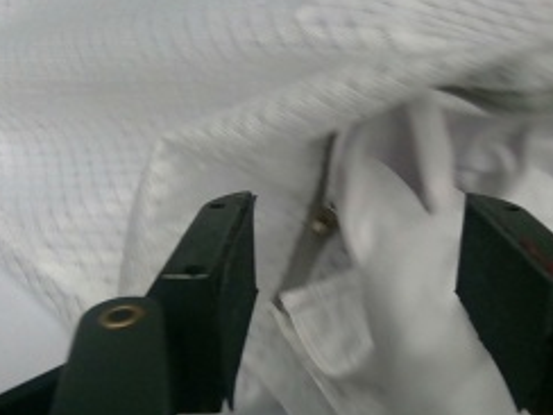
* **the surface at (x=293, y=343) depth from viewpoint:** 0.17 meters
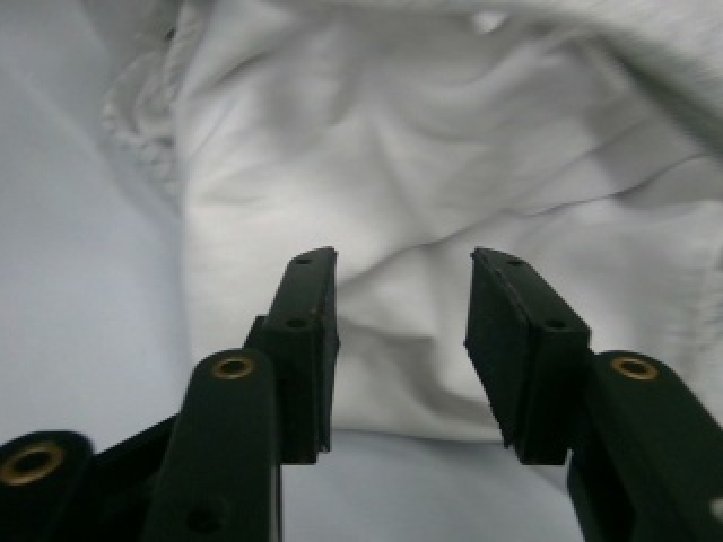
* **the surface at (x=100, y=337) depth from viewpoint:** 0.16 meters
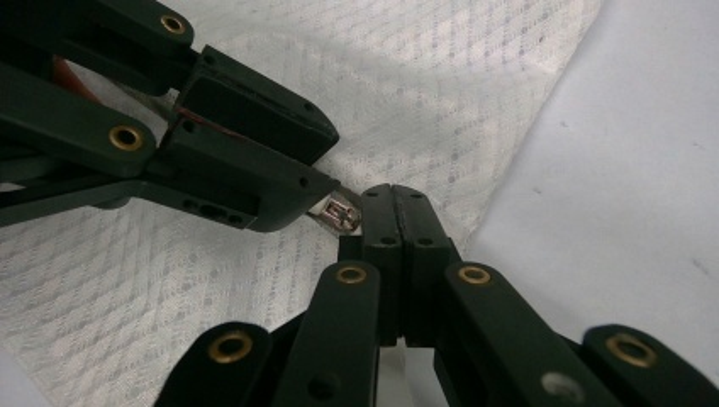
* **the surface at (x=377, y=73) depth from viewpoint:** 0.13 meters
